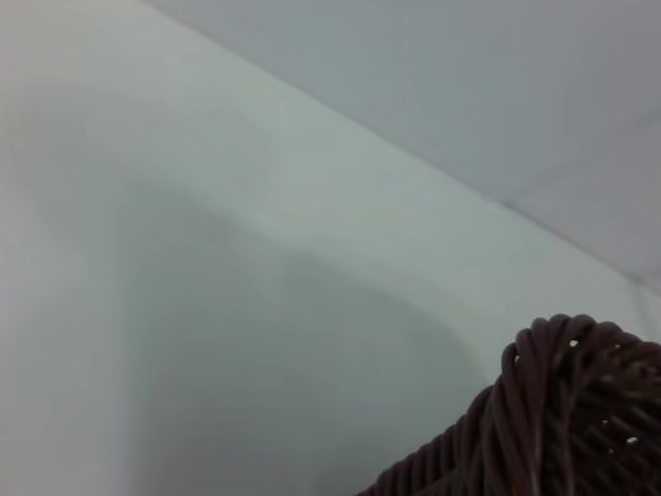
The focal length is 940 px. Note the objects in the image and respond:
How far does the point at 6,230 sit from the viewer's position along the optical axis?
30.7 centimetres

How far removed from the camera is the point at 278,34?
42.7cm

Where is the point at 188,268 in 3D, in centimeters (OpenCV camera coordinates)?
(-5.4, 0.8, 35.7)

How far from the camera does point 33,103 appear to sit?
33.8 centimetres

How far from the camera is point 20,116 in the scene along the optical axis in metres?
0.33

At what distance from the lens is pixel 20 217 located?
0.31 meters

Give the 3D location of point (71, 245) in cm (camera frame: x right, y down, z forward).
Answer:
(-9.0, -0.1, 32.3)

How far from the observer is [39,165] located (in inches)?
12.91

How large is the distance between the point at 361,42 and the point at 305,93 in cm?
4.3

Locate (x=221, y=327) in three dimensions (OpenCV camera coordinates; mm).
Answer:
(-42, 30, 357)

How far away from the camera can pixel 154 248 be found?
349 millimetres

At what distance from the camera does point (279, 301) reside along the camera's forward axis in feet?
1.26

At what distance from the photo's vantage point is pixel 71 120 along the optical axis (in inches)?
13.67

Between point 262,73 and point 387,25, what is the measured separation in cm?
6.3
